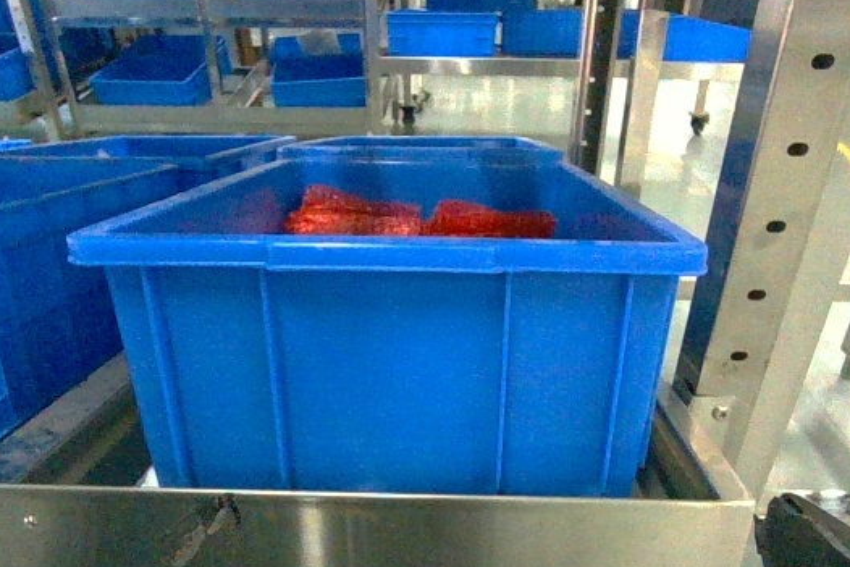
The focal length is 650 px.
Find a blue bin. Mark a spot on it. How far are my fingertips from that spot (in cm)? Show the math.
Where the fingertips would meet: at (492, 514), depth ≈ 10.1 cm
Blue bin: at (422, 365), depth ≈ 37.6 cm
Ahead = object depth - fingertip depth = 37.6 - 10.1 = 27.5 cm
Right of the fingertips ≈ -1.6 cm
Down from the fingertips ≈ -2.4 cm
Total distance = sqrt(ahead^2 + right^2 + down^2) = sqrt(27.5^2 + (-1.6)^2 + (-2.4)^2) = 27.7 cm
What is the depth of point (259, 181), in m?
0.657
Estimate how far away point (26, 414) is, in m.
0.498
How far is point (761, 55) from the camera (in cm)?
39.6
